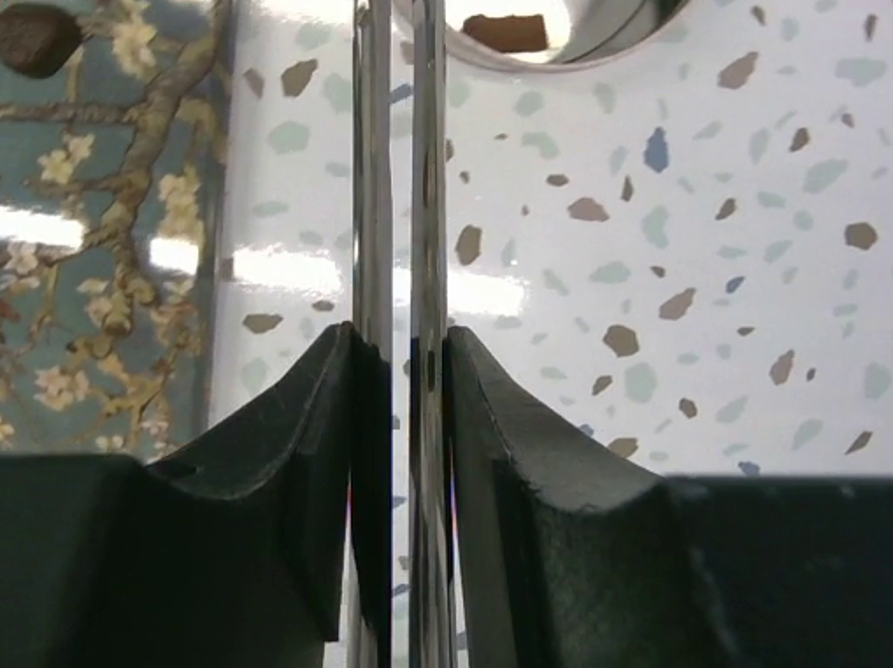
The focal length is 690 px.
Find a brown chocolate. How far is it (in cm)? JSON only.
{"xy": [35, 37], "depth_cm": 27.9}
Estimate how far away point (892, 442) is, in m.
0.394
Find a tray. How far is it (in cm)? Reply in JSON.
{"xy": [51, 330], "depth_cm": 32.9}
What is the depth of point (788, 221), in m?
0.353
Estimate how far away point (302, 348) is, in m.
0.349
